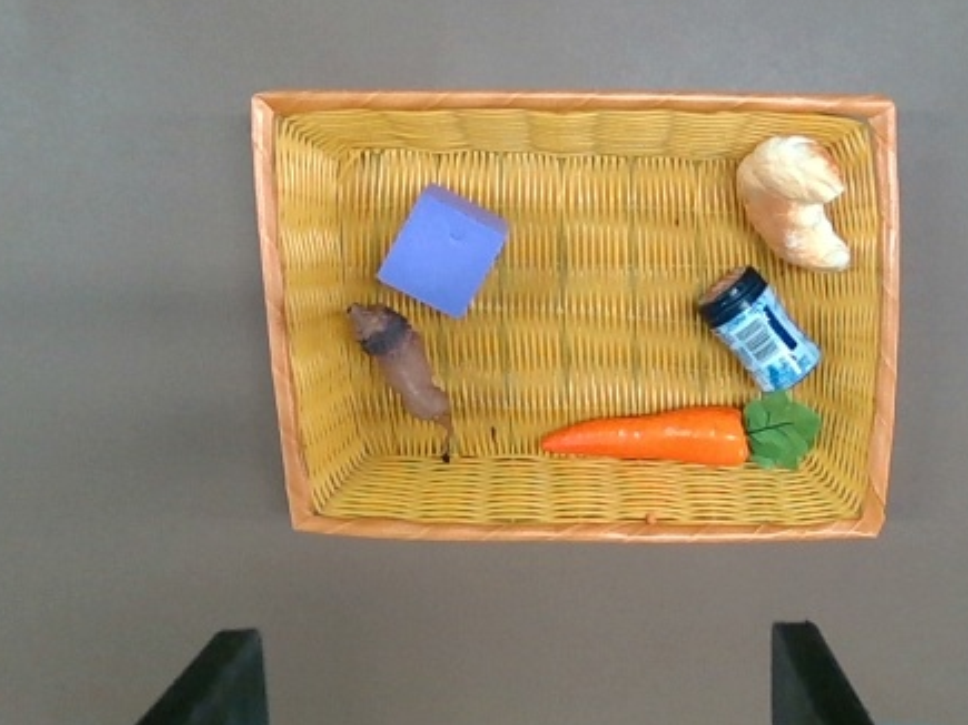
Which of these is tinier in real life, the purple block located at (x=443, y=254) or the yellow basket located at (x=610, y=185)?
The purple block
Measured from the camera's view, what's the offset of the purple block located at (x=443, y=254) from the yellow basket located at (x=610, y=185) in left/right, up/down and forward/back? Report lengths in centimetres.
Left: 10.5 cm, down: 5.1 cm, back: 5.2 cm
